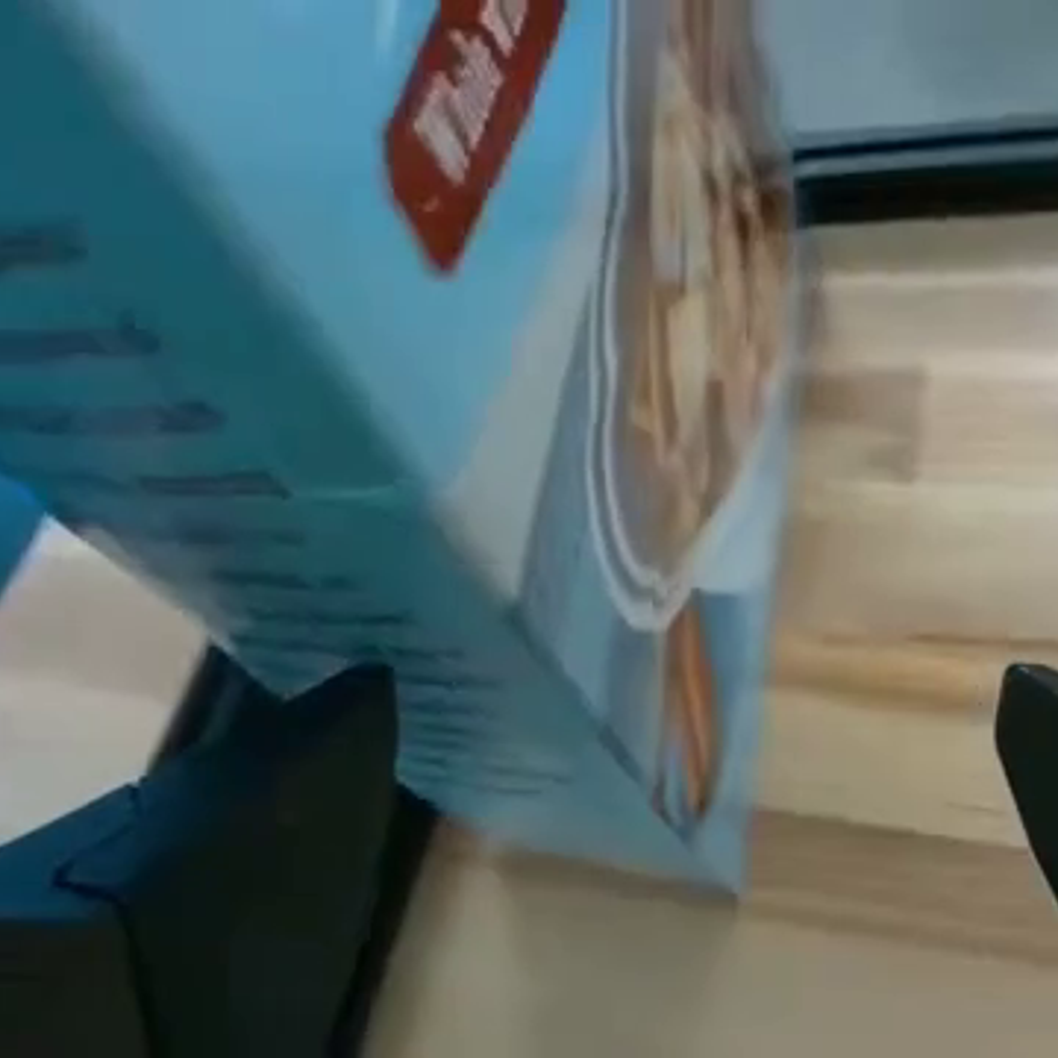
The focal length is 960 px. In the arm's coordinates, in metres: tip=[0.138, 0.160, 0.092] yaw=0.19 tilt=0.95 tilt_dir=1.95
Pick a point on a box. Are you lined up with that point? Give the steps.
Box: pixel (315, 268)
Where the gripper would land if lowered vertically: (800, 909)
Offset right in the picture ≈ -0.017 m
Offset up in the picture ≈ 0.010 m
Picture right, in the arm's axes = (cos(yaw), sin(yaw)) = (cos(0.19), sin(0.19)) = (0.982, 0.189)
Picture up, in the arm's axes = (-sin(yaw), cos(yaw)) = (-0.189, 0.982)
Move = offset right * picture right + offset up * picture up = -0.017 * (0.982, 0.189) + 0.010 * (-0.189, 0.982) = (-0.019, 0.007) m
New position = tip + move = (0.138, 0.160) + (-0.019, 0.007) = (0.119, 0.167) m
Length of the move = sqrt((-0.019)^2 + 0.007^2) = 0.02025 m
Lined up (within 0.02 m)? 0.02025 >= 0.02, so no
